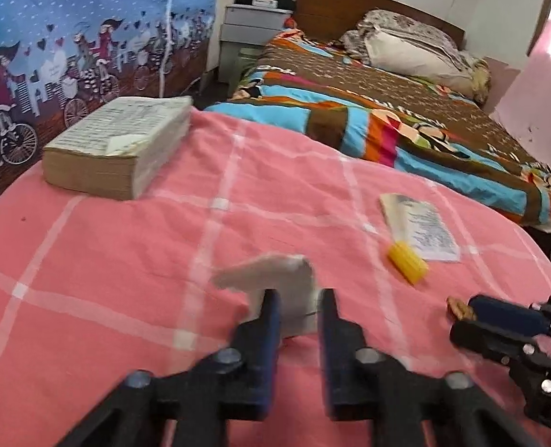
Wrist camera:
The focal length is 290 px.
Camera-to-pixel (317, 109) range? about 50.9 cm
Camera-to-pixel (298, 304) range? about 11.4 cm
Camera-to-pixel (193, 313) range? about 13.0 cm
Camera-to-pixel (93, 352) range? about 10.2 cm
